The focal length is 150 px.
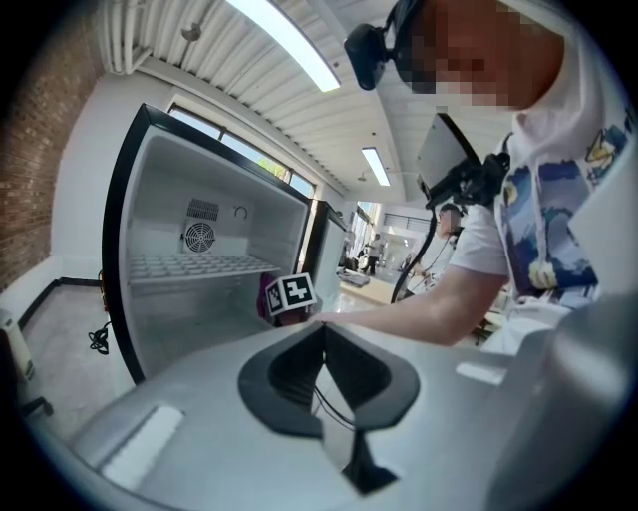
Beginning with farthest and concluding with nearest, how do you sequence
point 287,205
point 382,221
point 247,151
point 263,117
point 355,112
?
1. point 382,221
2. point 247,151
3. point 263,117
4. point 355,112
5. point 287,205

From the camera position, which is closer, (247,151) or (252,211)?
(252,211)

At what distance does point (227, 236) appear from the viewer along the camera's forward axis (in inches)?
14.79

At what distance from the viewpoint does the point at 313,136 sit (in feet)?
7.10

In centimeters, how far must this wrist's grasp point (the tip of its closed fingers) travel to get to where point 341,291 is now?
116.8

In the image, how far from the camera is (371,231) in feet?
14.52

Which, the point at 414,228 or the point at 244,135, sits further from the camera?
the point at 414,228

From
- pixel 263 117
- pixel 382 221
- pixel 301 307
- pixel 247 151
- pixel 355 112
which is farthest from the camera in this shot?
pixel 382 221

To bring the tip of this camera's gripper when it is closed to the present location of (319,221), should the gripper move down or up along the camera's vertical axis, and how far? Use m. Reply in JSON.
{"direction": "up", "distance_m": 0.130}

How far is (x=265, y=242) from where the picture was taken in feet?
1.38

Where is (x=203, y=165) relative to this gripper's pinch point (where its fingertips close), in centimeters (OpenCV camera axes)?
(-17.9, -17.9, 6.0)

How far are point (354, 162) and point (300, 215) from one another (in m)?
2.99

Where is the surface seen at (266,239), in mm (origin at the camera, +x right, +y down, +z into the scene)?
(-155, -35, 418)

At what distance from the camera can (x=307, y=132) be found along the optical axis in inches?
82.10

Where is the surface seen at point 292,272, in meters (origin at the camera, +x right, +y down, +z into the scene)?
(-0.073, 0.057, 0.388)

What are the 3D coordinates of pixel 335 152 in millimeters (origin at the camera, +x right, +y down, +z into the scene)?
(279, -1862, 2526)

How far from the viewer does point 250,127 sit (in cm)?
184.0

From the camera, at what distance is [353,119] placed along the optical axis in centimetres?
158.9

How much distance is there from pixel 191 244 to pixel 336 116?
227.2 cm

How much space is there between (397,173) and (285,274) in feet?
9.15

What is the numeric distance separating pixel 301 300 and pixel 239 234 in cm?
28.5

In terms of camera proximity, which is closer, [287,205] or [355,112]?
[287,205]

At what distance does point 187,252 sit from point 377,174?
2663 mm

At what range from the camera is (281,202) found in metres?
0.34

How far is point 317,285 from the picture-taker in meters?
0.43

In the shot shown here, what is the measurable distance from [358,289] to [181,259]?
1.21 m

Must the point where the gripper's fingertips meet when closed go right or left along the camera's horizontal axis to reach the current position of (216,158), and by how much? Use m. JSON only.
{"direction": "left", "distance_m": 0.141}
